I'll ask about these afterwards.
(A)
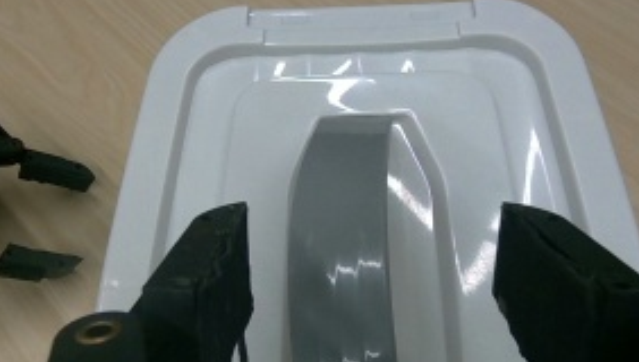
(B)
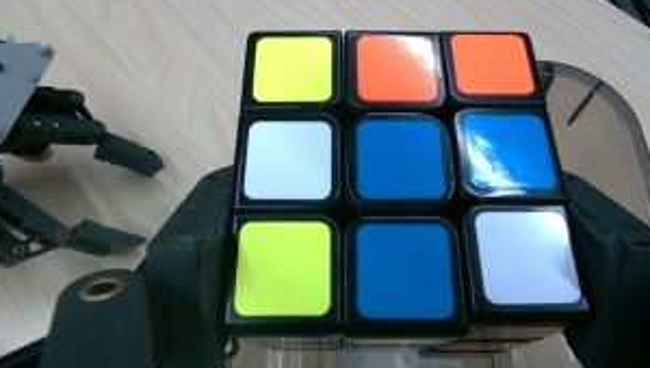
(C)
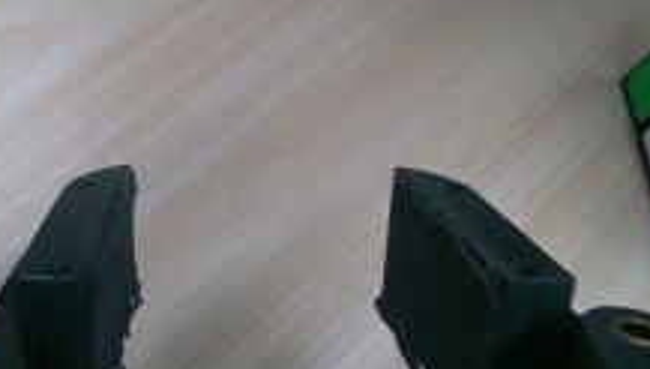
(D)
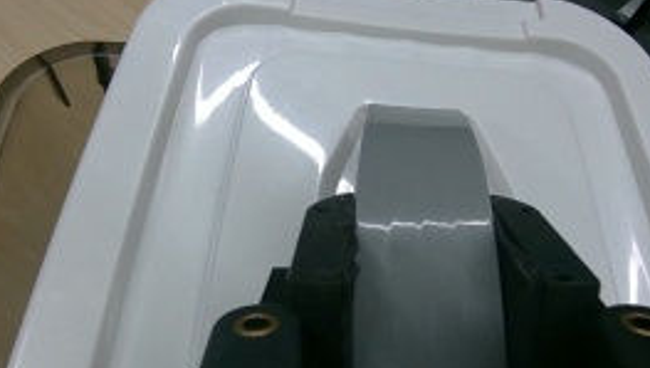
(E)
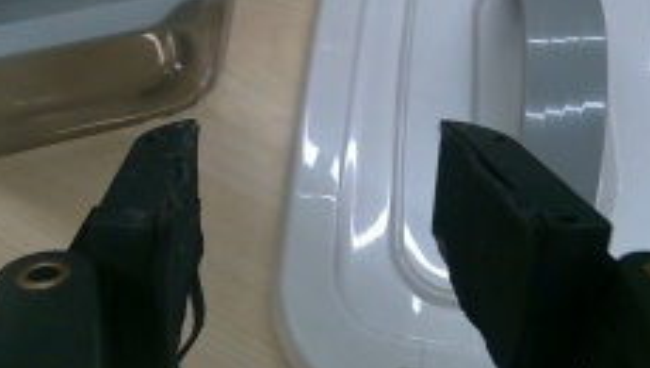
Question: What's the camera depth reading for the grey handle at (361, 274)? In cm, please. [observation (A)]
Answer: 11.9 cm or so.

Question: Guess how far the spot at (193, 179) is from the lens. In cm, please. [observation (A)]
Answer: It's 19.1 cm away.

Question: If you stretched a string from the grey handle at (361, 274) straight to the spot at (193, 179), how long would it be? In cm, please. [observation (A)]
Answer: Best guess: 9.6 cm.

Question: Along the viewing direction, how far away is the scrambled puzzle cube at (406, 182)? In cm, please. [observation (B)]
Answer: About 8.0 cm from the camera.

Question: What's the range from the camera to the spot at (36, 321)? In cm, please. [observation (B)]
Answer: I'd estimate 29.1 cm.

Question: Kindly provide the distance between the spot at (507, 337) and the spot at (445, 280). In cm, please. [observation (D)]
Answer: The distance is about 1.3 cm.

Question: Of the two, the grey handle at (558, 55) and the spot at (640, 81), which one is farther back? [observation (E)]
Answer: I think the spot at (640, 81).

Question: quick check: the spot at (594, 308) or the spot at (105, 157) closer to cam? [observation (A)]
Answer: Pretty sure it's the spot at (594, 308).

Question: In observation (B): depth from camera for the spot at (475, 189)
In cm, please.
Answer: Somewhere near 8.0 cm.

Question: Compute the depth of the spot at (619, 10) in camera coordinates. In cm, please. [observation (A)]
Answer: 37.0 cm.

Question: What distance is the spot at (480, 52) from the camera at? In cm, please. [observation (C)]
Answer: The camera is 18.5 cm from the spot at (480, 52).

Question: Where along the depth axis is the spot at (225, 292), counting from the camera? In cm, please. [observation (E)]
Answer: I'd say 19.7 cm.

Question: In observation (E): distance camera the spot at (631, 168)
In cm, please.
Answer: It's about 23.7 cm away.

